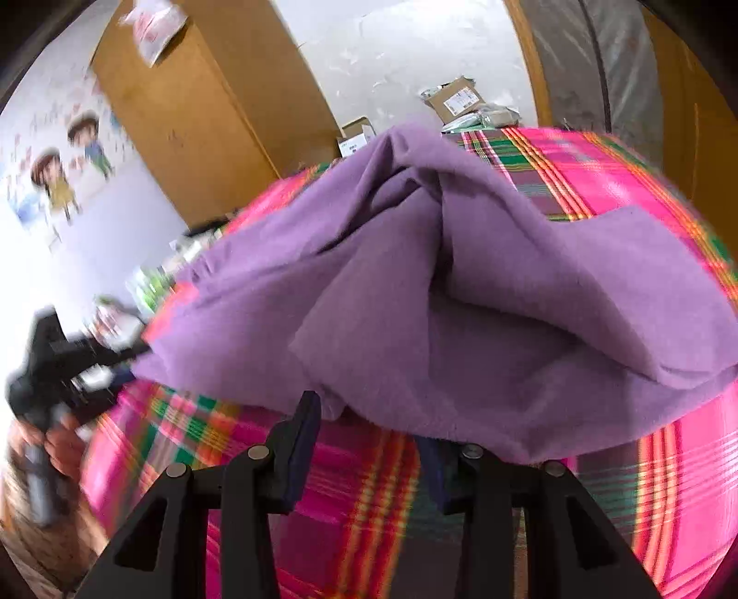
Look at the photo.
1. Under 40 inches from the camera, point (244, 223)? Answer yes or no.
yes
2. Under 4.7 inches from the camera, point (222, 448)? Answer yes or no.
no
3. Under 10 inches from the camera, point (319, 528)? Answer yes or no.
yes
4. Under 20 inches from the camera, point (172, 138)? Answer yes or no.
no
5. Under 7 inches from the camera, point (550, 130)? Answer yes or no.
no
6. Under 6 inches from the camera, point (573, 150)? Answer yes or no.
no
